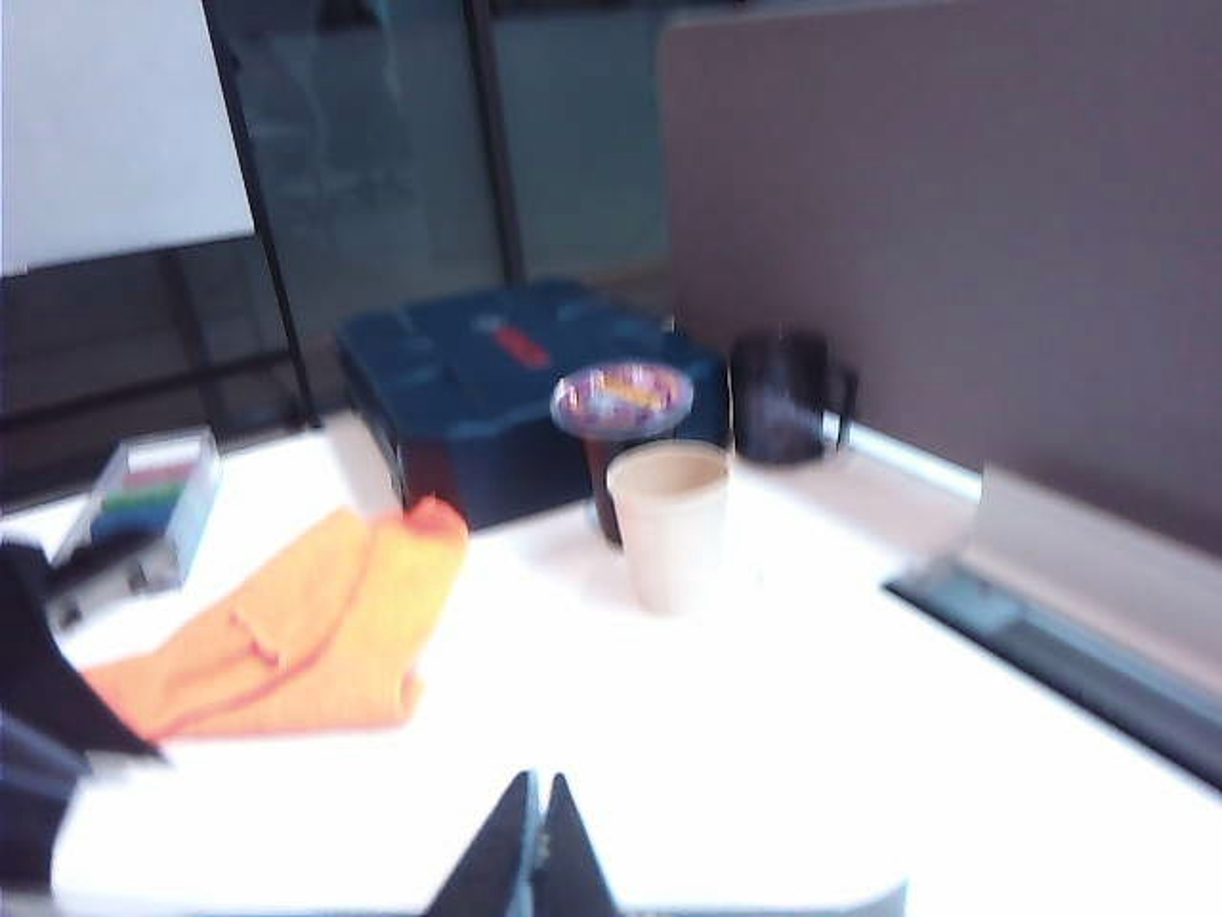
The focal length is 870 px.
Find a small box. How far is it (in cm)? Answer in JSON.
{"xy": [451, 377], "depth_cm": 71.7}
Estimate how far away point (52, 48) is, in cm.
188.6
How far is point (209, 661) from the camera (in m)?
0.522
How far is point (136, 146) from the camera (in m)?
2.029
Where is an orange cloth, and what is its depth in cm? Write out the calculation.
Pixel: (312, 648)
Endpoints: (183, 735), (463, 555)
Span in pixels = √((463 - 183)² + (735 - 555)²) = 333 px
Real span ≈ 20.3 cm
Distance from the camera = focal length · real span / span in pixels = 870 · 20.3 / 333 = 53.0 cm
